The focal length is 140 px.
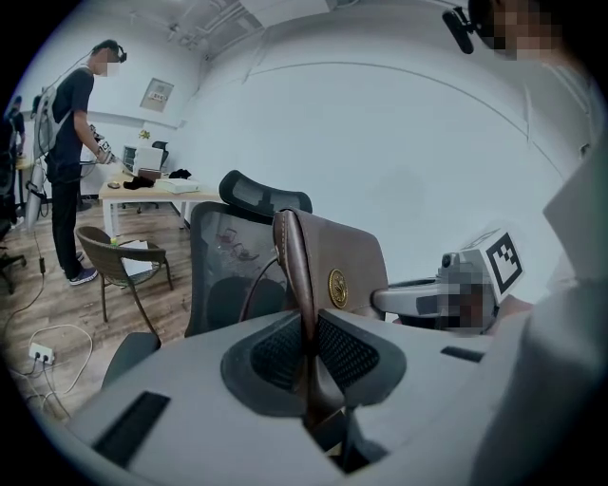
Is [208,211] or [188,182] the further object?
[188,182]

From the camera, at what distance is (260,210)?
0.509m

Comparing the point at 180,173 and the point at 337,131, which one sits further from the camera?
the point at 180,173

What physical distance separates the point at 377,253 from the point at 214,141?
193.4 centimetres

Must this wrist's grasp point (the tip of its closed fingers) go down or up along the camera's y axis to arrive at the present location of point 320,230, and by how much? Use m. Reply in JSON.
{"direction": "up", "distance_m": 0.063}

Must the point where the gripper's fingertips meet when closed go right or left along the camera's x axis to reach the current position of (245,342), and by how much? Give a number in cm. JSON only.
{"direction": "left", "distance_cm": 3.7}

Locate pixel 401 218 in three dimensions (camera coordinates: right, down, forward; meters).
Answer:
(0.516, -0.119, 0.683)

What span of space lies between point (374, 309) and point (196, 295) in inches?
20.95

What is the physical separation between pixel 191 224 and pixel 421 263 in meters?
1.087

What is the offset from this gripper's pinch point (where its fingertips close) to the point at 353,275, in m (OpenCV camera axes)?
(0.042, -0.018, 0.030)

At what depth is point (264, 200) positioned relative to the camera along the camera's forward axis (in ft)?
1.751

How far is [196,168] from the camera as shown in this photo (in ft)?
4.731

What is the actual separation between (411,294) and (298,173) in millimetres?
952

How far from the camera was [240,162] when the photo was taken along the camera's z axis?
3.695 feet

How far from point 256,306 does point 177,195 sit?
0.965m

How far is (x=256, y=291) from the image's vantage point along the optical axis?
1.738ft

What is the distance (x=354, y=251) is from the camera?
0.476 feet

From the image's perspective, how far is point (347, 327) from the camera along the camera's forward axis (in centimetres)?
7.6

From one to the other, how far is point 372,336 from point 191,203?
7.449 feet

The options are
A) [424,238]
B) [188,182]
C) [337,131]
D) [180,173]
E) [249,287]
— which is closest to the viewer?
[249,287]

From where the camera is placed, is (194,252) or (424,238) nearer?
(194,252)

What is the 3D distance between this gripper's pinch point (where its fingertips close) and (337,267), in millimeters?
41

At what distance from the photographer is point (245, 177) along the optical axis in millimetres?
491

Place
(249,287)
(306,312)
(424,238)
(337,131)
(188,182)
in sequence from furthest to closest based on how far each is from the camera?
(188,182), (337,131), (424,238), (249,287), (306,312)

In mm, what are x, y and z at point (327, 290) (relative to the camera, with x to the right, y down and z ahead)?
(19, 44, 120)

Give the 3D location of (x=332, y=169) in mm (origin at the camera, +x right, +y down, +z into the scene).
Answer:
(168, -434, 809)

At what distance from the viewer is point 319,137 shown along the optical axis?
810 millimetres
